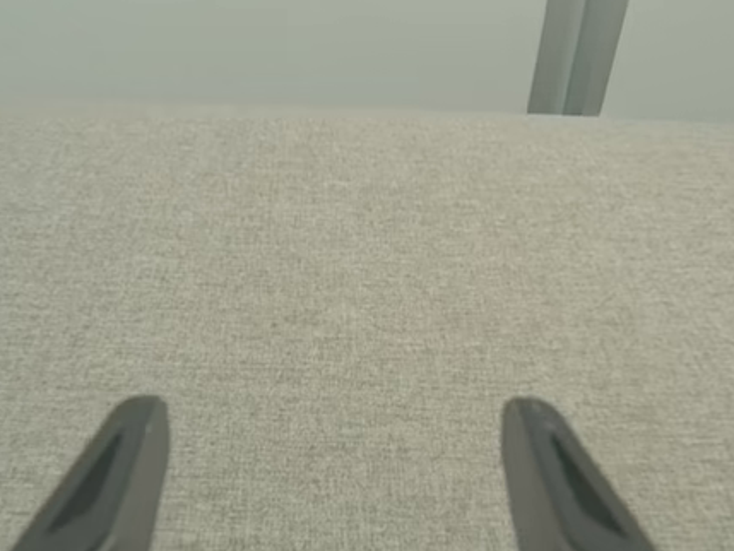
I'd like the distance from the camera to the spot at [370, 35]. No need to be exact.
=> 0.70 m.
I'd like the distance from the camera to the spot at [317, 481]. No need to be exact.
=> 0.20 m.
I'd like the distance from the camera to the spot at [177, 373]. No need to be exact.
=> 0.22 m.
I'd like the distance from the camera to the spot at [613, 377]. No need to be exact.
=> 0.23 m.
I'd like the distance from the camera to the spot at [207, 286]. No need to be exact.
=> 0.26 m.
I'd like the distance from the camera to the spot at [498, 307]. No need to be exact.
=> 0.26 m.
